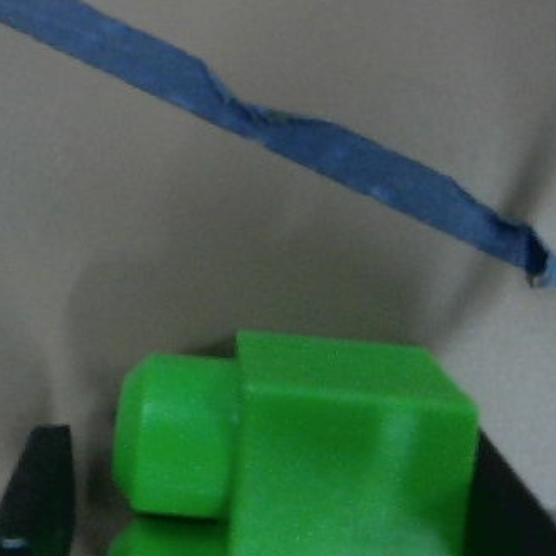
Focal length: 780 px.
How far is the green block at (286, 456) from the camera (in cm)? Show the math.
Actual size ≈ 5.9 cm
Endpoints: (115, 456), (474, 456)
Apparent size = 474 - 115 = 359 px
Distance from the camera = focal length × actual size / apparent size = 780 × 5.9 / 359 = 12.8 cm
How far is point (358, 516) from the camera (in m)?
0.123
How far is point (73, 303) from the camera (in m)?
0.155
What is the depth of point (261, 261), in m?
0.154
